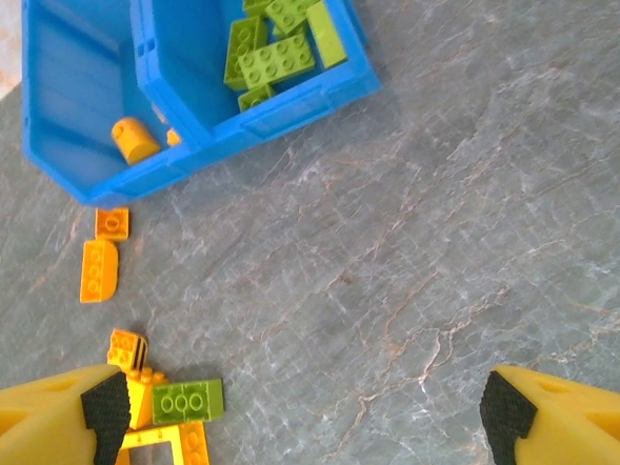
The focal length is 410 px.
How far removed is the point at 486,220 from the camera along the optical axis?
0.979 feet

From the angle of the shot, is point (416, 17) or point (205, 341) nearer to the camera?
point (416, 17)

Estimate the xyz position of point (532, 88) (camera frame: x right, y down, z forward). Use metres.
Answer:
(0.162, -0.105, 0.300)

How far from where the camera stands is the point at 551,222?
0.281 meters

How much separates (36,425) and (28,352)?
0.522m

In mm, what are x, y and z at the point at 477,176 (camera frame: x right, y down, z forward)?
(124, -42, 306)

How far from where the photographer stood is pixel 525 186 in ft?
0.955

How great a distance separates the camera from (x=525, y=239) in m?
0.286

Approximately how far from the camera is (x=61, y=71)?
0.412 meters

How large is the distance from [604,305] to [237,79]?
0.343 meters

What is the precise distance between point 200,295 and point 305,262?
11.4cm

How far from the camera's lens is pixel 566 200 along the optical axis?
0.916ft

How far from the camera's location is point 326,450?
31.8cm

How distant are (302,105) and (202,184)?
14.5 centimetres

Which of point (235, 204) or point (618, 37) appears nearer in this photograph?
point (618, 37)

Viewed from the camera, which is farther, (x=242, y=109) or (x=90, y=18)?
(x=90, y=18)

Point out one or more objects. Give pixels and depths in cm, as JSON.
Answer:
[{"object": "green brick", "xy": [185, 402], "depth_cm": 36.3}, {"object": "bin", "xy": [267, 118], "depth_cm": 33.0}]

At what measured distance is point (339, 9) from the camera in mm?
266
